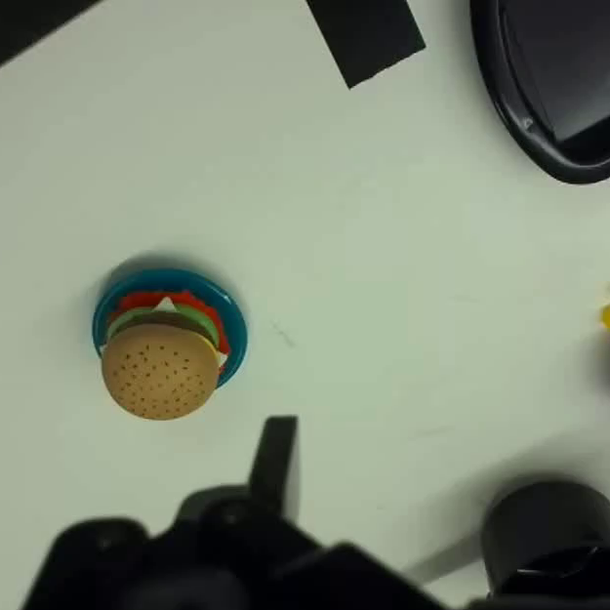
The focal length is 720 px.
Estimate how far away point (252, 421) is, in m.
0.519
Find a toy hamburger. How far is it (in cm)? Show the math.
Pixel: (170, 325)
Opposite edges: (153, 269), (188, 412)
Size in the image = √((188 − 153)² + (412 − 269)²) = 147 px
Actual size ≈ 9.3 cm
Depth = focal length × actual size / size in the image = 720 × 9.3 / 147 = 45.6 cm
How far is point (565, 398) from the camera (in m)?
0.528
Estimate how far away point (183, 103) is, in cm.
41.6
